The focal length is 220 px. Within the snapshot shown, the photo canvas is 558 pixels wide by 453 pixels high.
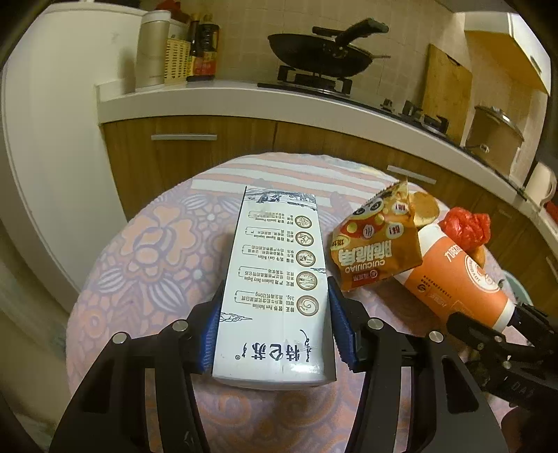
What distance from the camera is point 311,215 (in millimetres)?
142

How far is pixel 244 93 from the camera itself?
299 millimetres

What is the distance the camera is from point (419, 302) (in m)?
0.166

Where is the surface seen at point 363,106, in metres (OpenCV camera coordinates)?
(0.183, -0.270, 0.382)

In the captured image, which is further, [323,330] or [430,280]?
[430,280]

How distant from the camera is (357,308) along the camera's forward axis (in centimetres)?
8.8

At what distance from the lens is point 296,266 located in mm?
114

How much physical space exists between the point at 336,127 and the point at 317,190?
0.497 feet

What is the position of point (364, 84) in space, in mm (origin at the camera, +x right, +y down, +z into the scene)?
(372, -632, 712)

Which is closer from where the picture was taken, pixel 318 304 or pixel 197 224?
pixel 318 304

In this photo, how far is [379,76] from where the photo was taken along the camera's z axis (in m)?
0.675

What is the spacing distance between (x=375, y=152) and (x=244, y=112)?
0.834 ft

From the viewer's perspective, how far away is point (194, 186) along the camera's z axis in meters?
0.238

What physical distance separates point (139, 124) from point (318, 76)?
1.622 feet

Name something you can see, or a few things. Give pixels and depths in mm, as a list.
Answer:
- cup (453,279): 123 mm
- white milk carton (276,279): 106 mm
- flowered tablecloth (146,258): 157 mm

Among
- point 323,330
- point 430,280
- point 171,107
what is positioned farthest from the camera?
point 171,107

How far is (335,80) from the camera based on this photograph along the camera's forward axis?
527 mm

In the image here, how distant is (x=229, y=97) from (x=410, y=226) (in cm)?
33.0
